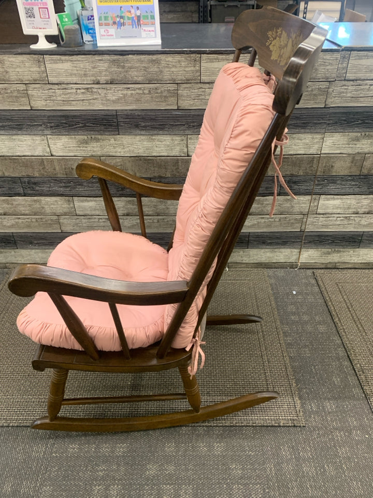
What's the grasp width for the chair armrest located at (93, 286)? [metres] Digits only. Answer: 0.06
From this vantage point, how far off is the cushion tie string located at (278, 173)? [metres] Digits only. Answer: 1.18
What's the range from the camera to the chair armrest located at (93, 286)? [metres] Digits only. Answer: 1.22
Please tell me how long the pink back cushion located at (216, 172) is. [metres] Digits only. Answer: 0.74
